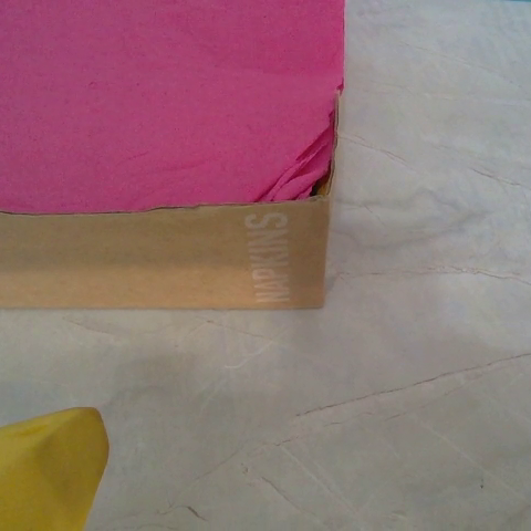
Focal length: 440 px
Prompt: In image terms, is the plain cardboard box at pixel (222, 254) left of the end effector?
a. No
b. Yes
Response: b

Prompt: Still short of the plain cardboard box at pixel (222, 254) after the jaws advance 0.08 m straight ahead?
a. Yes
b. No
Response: b

